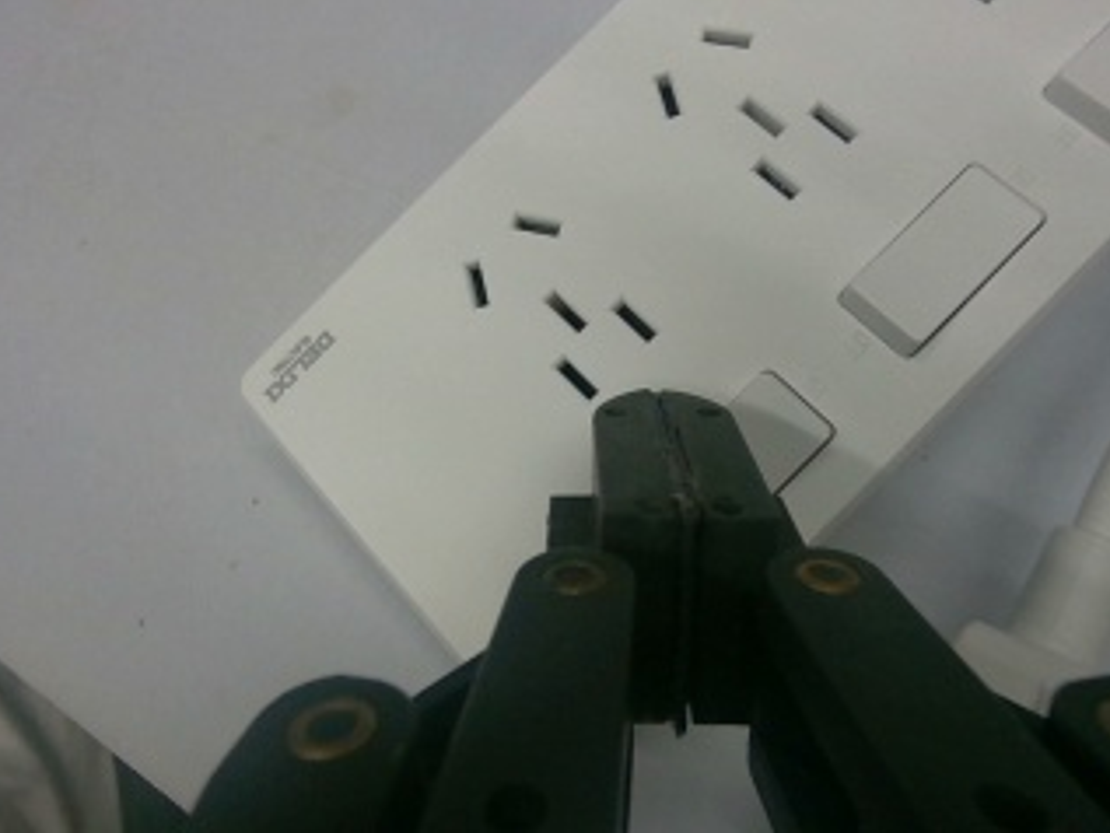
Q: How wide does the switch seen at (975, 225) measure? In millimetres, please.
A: I'd say 13 millimetres.
